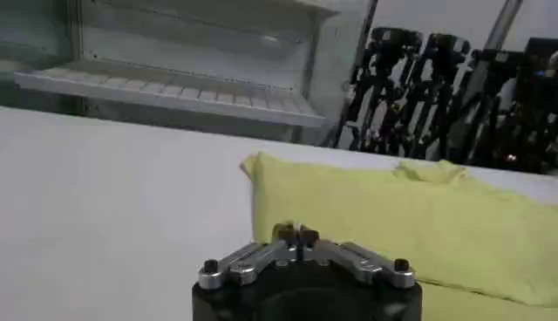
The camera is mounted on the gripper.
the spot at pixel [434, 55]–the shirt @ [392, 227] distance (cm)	99
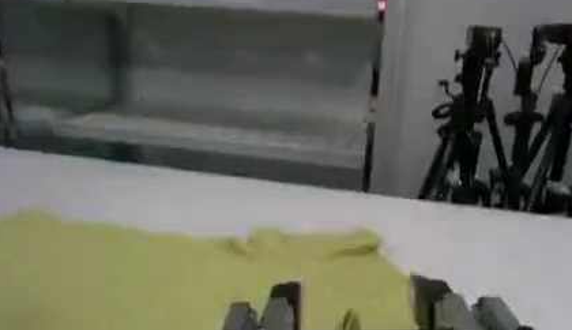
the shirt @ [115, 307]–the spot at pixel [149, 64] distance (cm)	137
